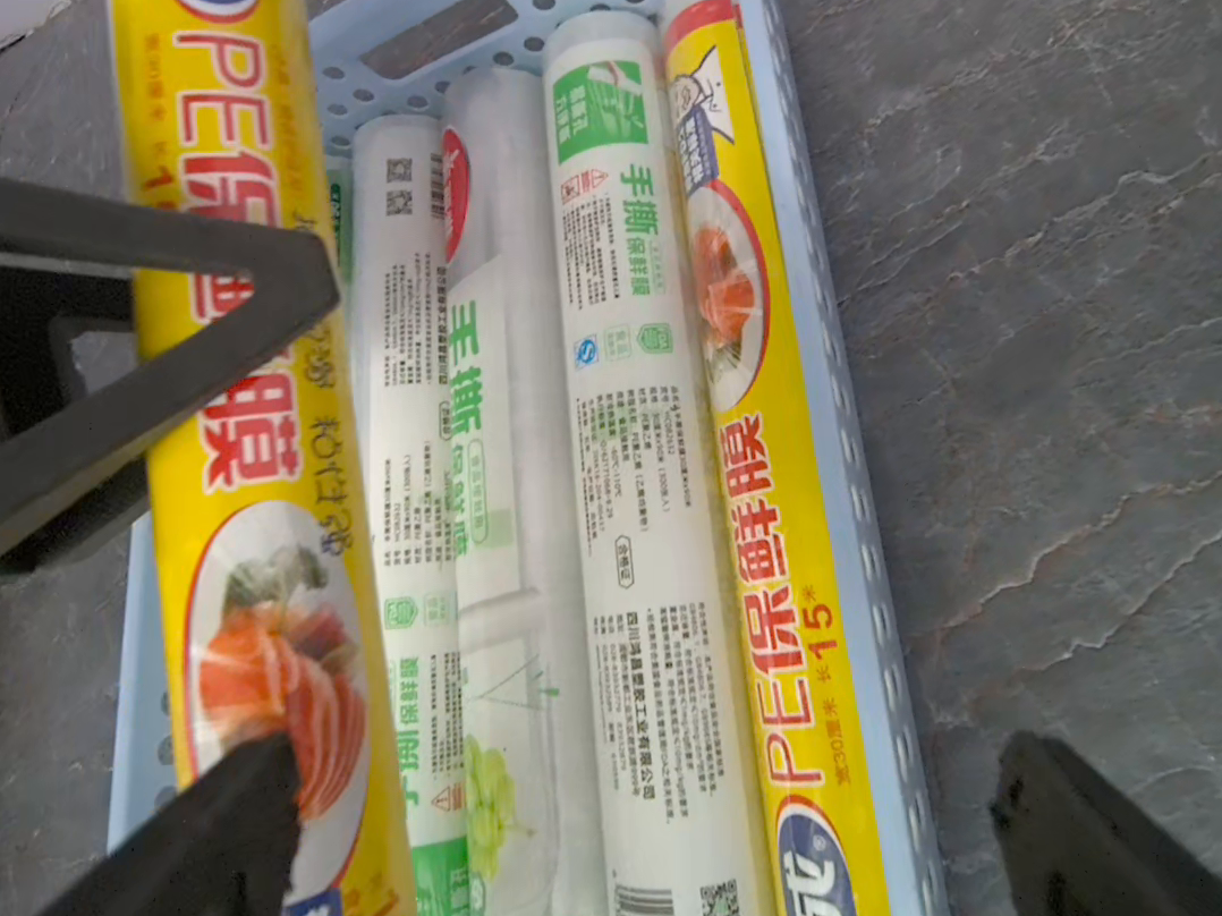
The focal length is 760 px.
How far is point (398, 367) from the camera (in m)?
0.280
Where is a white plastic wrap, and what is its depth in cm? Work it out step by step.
Location: (620, 451)
Opposite edges: (581, 547), (723, 528)
Span in the image = √((723 − 581)² + (547 − 528)²) = 143 px
True span ≈ 4.2 cm
Distance = focal length × true span / span in the image = 760 × 4.2 / 143 = 22.3 cm
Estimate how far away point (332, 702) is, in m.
0.141
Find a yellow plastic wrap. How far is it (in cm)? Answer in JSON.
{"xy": [252, 451], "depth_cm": 14.2}
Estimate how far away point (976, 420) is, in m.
0.230
